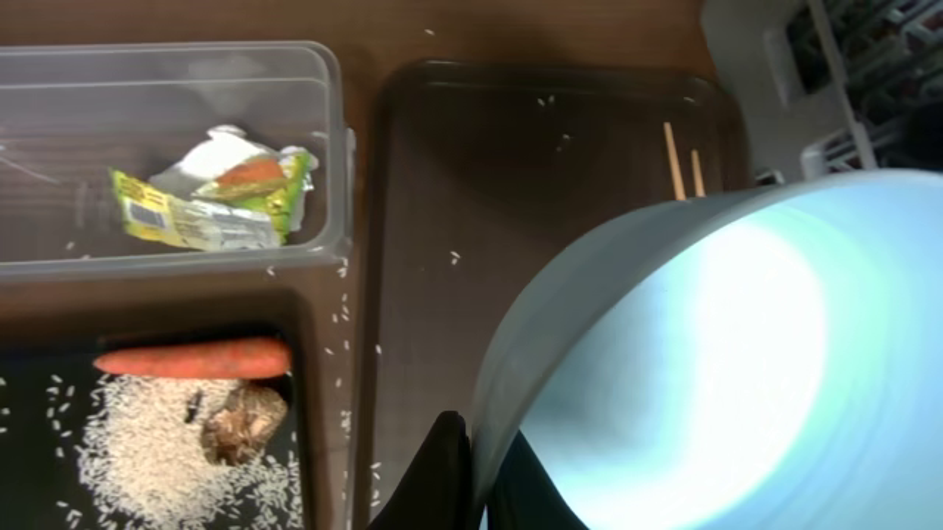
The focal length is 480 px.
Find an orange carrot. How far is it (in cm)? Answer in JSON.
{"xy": [243, 358], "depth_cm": 32.5}
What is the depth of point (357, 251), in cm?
36.6
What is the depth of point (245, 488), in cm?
33.5
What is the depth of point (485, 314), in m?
0.364
